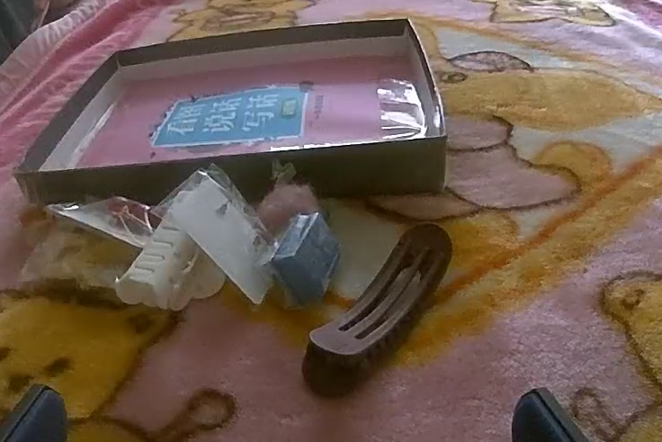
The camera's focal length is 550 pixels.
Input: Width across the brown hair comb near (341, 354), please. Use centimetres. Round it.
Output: 3 centimetres
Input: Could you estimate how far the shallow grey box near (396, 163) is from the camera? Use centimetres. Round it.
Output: 33 centimetres
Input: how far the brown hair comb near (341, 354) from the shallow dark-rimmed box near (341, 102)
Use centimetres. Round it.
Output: 27 centimetres
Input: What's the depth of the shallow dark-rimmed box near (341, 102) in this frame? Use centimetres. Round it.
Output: 45 centimetres
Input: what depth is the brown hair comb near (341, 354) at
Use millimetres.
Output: 228 millimetres
